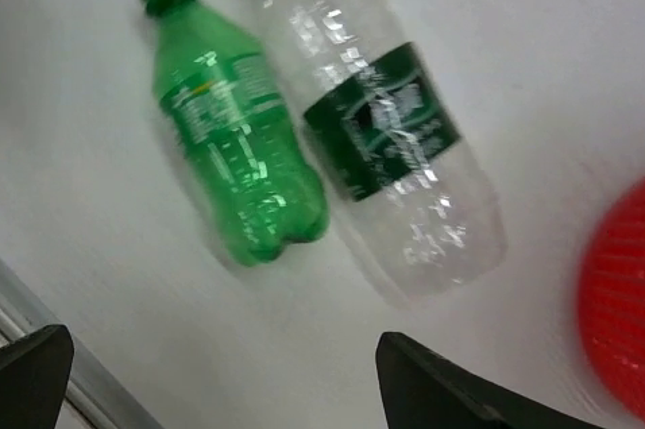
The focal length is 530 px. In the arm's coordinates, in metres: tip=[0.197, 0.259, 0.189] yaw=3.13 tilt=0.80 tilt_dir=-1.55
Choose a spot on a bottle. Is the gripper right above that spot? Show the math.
Bottle: pixel (215, 88)
Spot straight below the gripper: (244, 286)
Error right in the picture: about -0.013 m
Error up in the picture: about 0.102 m
Picture right, in the arm's axes = (cos(yaw), sin(yaw)) = (cos(3.13), sin(3.13)) = (-1.000, 0.012)
Picture up, in the arm's axes = (-sin(yaw), cos(yaw)) = (-0.012, -1.000)
Move = error right * picture right + error up * picture up = -0.013 * (-1.000, 0.012) + 0.102 * (-0.012, -1.000) = (0.012, -0.102) m
Target = tip + move = (0.197, 0.259) + (0.012, -0.102) = (0.209, 0.157) m
Length of the move = sqrt(0.012^2 + (-0.102)^2) = 0.103 m
Lined up (within 0.02 m)? 0.103 >= 0.02, so no
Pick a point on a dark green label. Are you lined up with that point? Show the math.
Dark green label: pixel (383, 123)
Spot straight below the gripper: (244, 286)
Error right in the picture: about 0.067 m
Error up in the picture: about 0.085 m
Picture right, in the arm's axes = (cos(yaw), sin(yaw)) = (cos(3.13), sin(3.13)) = (-1.000, 0.012)
Picture up, in the arm's axes = (-sin(yaw), cos(yaw)) = (-0.012, -1.000)
Move = error right * picture right + error up * picture up = 0.067 * (-1.000, 0.012) + 0.085 * (-0.012, -1.000) = (-0.068, -0.084) m
Target = tip + move = (0.197, 0.259) + (-0.068, -0.084) = (0.129, 0.175) m
Length of the move = sqrt((-0.068)^2 + (-0.084)^2) = 0.108 m
Lined up (within 0.02 m)? 0.108 >= 0.02, so no
